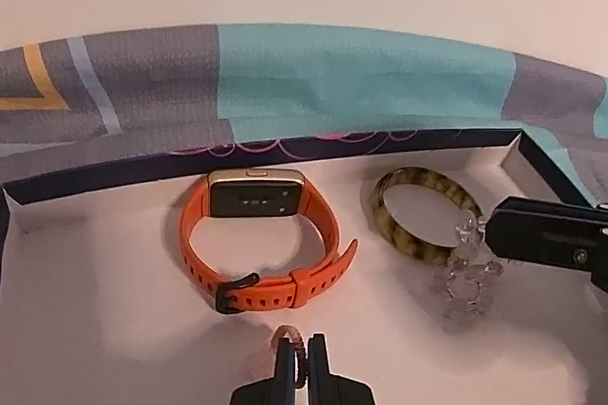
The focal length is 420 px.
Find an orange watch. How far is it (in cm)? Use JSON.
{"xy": [260, 191], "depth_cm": 18.1}
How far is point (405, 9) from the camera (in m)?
0.268
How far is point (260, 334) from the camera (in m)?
0.156
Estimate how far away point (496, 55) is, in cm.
30.5
